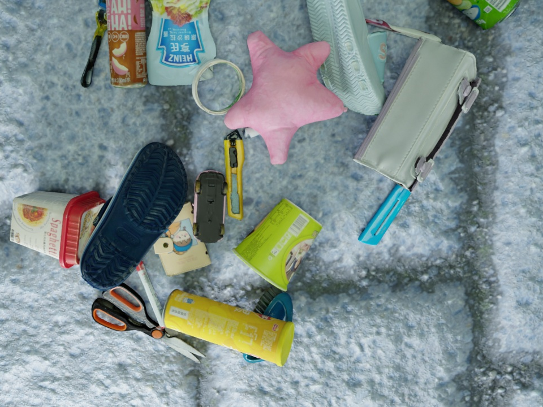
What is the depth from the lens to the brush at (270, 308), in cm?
89.6
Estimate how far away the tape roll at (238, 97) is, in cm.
81.5
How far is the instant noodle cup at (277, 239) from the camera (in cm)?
84.9
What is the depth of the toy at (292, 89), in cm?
78.9
